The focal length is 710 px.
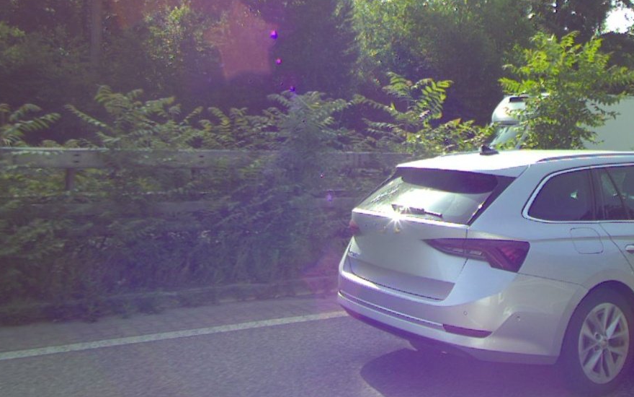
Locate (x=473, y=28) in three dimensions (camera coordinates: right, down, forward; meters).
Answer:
(8.70, -9.03, 38.87)

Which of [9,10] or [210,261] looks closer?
[210,261]

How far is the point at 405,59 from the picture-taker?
47.2 metres

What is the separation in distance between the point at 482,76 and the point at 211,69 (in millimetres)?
16257

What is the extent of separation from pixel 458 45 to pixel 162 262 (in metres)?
37.5

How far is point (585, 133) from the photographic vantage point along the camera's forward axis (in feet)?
35.5

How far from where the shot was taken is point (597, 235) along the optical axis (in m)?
4.37

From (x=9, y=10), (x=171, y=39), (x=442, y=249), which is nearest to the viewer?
(x=442, y=249)

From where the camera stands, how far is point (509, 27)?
44673 millimetres

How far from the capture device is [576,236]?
4.32m

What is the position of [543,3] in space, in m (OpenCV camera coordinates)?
(15.37, -12.69, 47.34)

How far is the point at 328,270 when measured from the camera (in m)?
3.35

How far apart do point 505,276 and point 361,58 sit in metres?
37.5

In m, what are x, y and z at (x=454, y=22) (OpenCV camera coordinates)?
(7.88, -9.70, 40.08)

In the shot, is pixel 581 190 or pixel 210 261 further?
pixel 581 190

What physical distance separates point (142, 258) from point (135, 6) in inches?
1880

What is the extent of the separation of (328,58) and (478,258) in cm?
3373

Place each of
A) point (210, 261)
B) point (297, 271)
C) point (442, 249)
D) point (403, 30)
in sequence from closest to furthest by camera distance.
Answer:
point (210, 261) < point (297, 271) < point (442, 249) < point (403, 30)

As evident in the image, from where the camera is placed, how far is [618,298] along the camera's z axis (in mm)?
4510

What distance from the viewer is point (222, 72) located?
3357 centimetres

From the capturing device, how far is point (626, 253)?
14.6 feet

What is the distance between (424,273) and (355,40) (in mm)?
32546
